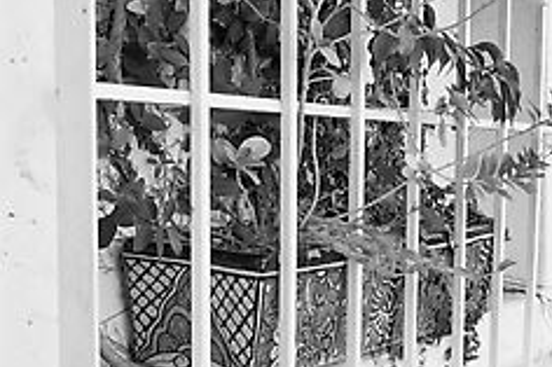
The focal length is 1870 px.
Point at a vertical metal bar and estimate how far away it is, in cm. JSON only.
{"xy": [73, 183], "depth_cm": 199.2}
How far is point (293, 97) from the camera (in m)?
2.272
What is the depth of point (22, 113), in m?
1.995
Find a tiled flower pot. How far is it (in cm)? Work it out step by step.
Location: (258, 312)
Opposite edges: (132, 316), (487, 288)
Size in the image = sqrt((487 - 132)^2 + (316 - 288)^2) = 356 px
True size: about 46.5 cm
Distance = focal length * true size / size in the image = 1870 * 46.5 / 356 = 244.3 cm
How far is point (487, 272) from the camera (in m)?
2.939
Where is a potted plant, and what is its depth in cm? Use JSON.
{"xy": [323, 78], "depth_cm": 236.1}
